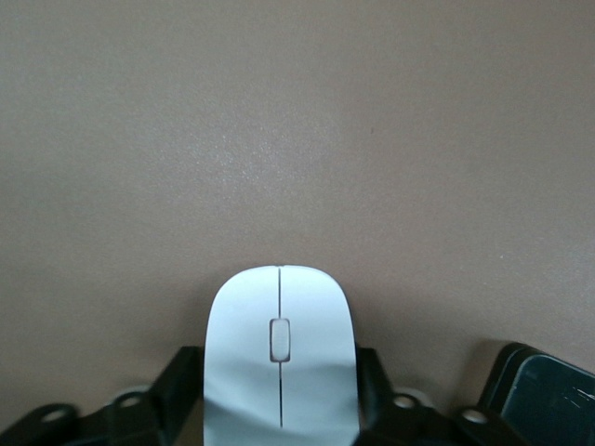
### I want to know how far the white mouse located at (280, 358) is from the camera. [mm]
135mm

### How much is the distance from the surface at (176, 220) to the white mouse located at (280, 358), in mm?
71mm

### depth from camera for the surface at (148, 72)
[mm]
154mm

### How far back from the lens is the surface at (509, 369), in mm?
144mm

### Estimate the camera's range to the surface at (28, 389). [mm]
150mm

### how far between the surface at (28, 389) and the surface at (317, 40)
[mm]
192mm

